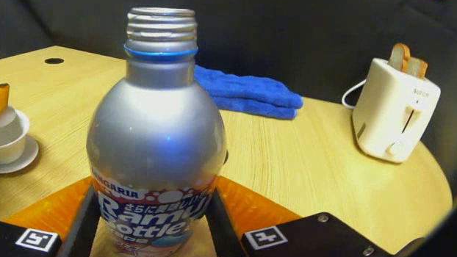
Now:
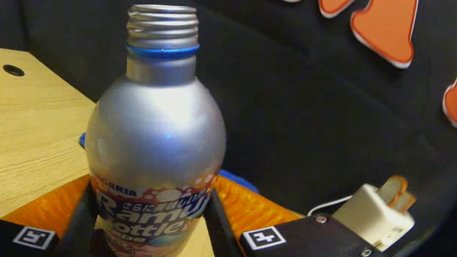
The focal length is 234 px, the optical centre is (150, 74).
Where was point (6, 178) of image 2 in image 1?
hidden
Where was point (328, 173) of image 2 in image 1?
[338, 55]
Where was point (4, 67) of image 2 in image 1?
[45, 61]
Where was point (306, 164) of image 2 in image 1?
[315, 51]
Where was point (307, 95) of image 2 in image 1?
out of view
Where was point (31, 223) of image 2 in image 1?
on the gripper
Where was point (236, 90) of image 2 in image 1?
[232, 9]
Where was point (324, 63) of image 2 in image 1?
out of view
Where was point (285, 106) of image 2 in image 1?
[274, 10]
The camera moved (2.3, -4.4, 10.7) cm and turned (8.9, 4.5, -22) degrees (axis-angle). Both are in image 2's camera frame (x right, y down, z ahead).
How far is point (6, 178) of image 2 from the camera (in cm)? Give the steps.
In image 1: hidden, so can't triangulate
Depth by eye ≈ 19.6 cm
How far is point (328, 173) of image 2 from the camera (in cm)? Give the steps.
In image 1: (338, 55)
Lens distortion: too large to triangulate
Depth by eye ≈ 30.1 cm
